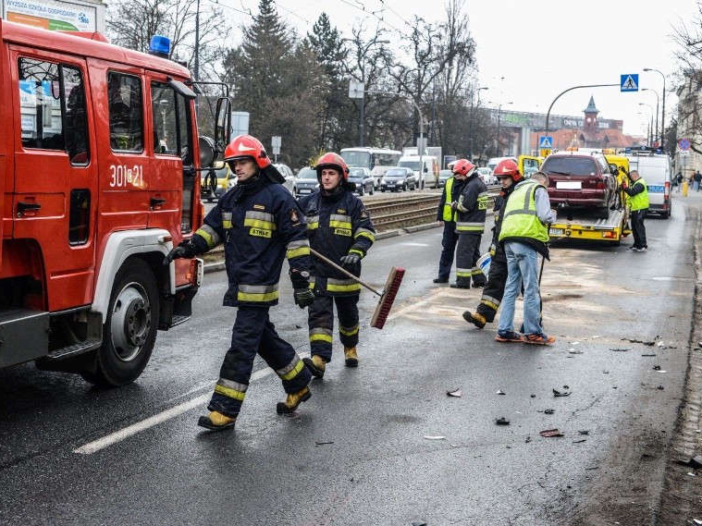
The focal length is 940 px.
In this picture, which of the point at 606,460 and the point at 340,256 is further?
the point at 340,256

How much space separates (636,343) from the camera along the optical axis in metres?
9.65

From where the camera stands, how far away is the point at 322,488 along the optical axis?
16.5ft

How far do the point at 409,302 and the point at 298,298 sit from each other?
604 centimetres

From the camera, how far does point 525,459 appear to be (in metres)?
5.62

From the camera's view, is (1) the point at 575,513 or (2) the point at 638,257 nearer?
(1) the point at 575,513

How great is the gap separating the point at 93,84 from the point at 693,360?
237 inches

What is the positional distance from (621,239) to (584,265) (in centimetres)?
583

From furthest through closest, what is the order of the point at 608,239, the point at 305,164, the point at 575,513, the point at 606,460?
the point at 305,164 → the point at 608,239 → the point at 606,460 → the point at 575,513

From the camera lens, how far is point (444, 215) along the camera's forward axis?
45.8 feet

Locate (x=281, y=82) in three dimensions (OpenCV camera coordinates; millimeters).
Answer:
(-4815, -12523, 65116)

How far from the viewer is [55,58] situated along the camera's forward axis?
6.13 m

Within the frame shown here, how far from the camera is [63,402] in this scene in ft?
21.7

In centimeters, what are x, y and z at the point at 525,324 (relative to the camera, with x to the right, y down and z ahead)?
(177, 63, 946)

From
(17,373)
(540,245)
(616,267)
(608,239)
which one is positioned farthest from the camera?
(608,239)

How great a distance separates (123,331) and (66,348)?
638mm

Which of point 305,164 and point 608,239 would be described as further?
point 305,164

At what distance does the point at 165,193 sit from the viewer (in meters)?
7.45

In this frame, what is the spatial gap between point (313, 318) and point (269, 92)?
59.3 m

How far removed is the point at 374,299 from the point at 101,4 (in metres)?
6.07

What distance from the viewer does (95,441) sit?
225 inches

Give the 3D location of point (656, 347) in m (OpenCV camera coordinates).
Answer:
(3.10, 0.85, 9.48)

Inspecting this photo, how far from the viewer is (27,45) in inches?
231
